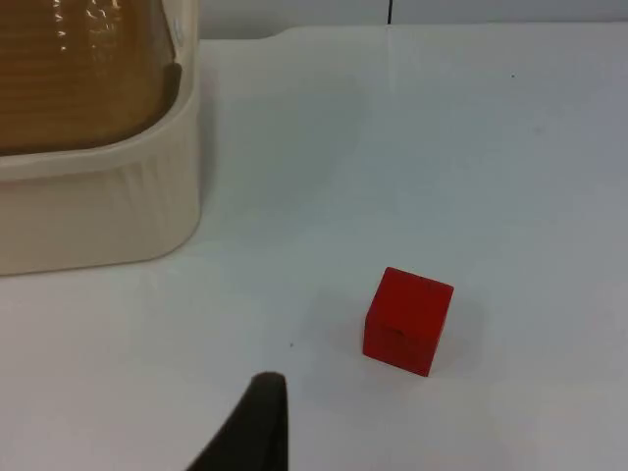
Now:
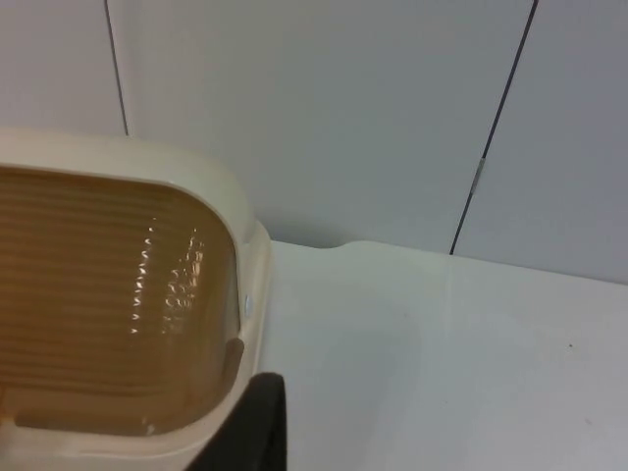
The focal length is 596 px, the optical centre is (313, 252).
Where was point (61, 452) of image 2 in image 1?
[15, 170]
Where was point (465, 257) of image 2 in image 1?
[402, 24]
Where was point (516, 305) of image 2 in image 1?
[457, 54]
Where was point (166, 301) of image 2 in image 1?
[83, 5]
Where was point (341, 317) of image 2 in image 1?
[287, 91]
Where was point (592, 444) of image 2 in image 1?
[540, 146]
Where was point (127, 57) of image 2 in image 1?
out of view
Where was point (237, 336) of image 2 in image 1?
[173, 60]
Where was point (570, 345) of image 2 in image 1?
[512, 76]
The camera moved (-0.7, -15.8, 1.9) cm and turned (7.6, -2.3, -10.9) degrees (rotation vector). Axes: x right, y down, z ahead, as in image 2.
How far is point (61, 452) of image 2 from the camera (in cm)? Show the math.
In image 1: (15, 170)
Lens distortion: small
Corrected for the turn = (15, 170) rotated by (-7.6, 2.3, 10.9) degrees = (61, 199)
Shift in y = 199 - 452 = -253 px
Pixels from centre = 199 - 252 = -53 px
Depth = (focal length * move down - pixels from centre * move ahead) / shift = (596 * (-15.8) - (-53) * 1.9) / (-253) = (-9416.8 - (-100.7)) / (-253) = -9316.1 / (-253) = 36.8 cm
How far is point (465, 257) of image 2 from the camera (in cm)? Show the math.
In image 1: (402, 24)
Lens distortion: small
Corrected for the turn = (402, 24) rotated by (-7.6, 2.3, 10.9) degrees = (456, 131)
Shift in y = 131 - 257 = -126 px
Pixels from centre = 131 - 252 = -121 px
Depth = (focal length * move down - pixels from centre * move ahead) / shift = (596 * (-15.8) - (-121) * 1.9) / (-126) = (-9416.8 - (-229.9)) / (-126) = -9186.9 / (-126) = 72.9 cm
